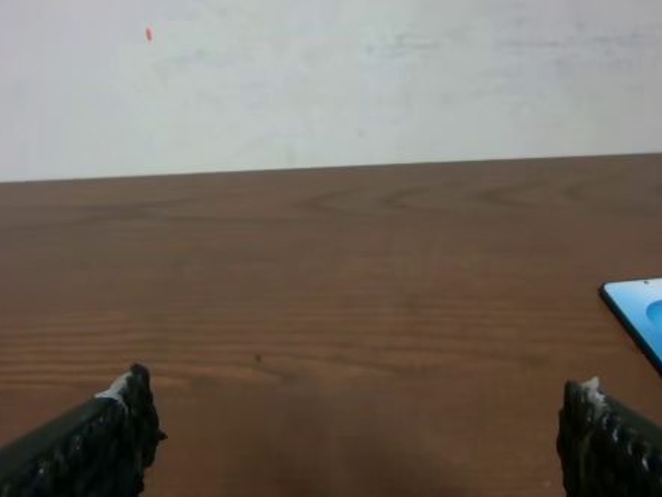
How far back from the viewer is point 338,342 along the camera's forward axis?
1.142 feet

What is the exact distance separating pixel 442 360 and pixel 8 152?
1.920 ft

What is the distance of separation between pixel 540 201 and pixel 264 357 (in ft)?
1.13

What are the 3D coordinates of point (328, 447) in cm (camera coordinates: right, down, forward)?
(-0.1, 11.3, 27.7)

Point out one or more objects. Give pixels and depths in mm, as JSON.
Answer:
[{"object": "plain white wall", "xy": [478, 48], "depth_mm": 535}]

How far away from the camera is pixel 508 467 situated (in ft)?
0.84

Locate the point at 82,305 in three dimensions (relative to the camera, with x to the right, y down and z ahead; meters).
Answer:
(-0.201, 0.046, 0.406)

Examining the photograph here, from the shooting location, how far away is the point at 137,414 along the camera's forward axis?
0.318 ft

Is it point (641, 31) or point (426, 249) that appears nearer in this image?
point (426, 249)

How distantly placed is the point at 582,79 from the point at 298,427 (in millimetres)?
515

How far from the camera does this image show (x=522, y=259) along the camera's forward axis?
0.42 meters

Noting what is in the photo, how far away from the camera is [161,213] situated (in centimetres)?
53.7

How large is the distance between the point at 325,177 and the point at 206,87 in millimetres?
172

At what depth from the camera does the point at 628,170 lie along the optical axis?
55.9 centimetres

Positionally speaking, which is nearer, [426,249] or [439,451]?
[439,451]

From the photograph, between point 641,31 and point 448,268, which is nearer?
point 448,268

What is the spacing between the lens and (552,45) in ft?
1.75

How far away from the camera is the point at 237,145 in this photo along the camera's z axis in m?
0.60
